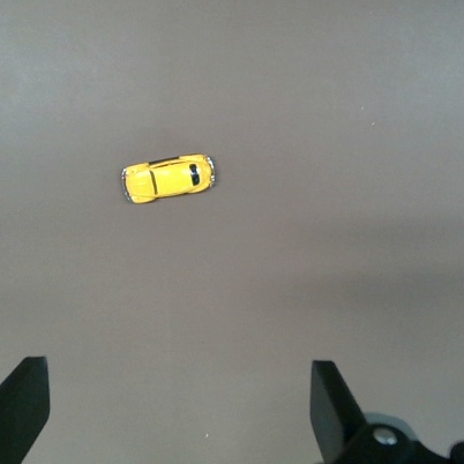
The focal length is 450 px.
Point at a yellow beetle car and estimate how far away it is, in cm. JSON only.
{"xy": [167, 177], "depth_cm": 52.8}
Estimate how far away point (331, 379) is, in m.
0.13
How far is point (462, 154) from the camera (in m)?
0.56
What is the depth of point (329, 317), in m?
0.59
